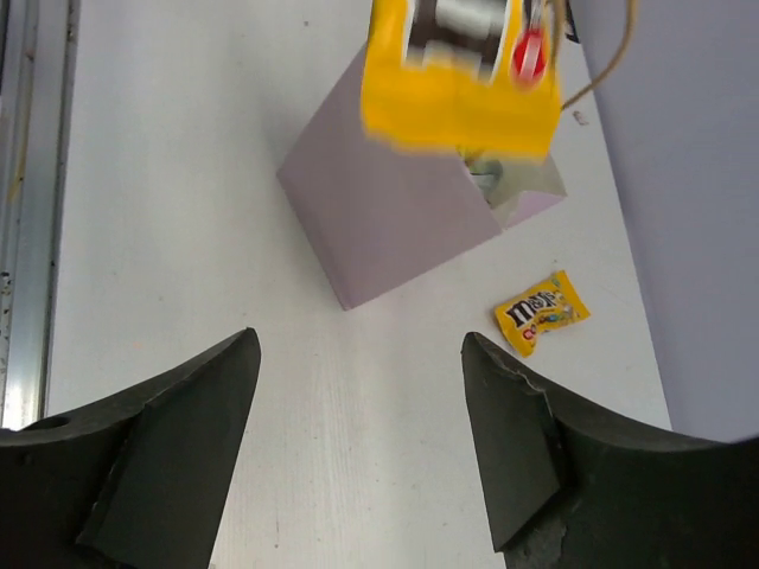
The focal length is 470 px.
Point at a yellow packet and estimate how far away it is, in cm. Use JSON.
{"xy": [547, 307], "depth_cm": 53.5}
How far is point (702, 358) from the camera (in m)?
0.60
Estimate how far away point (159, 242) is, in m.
0.38
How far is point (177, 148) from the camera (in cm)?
40.4
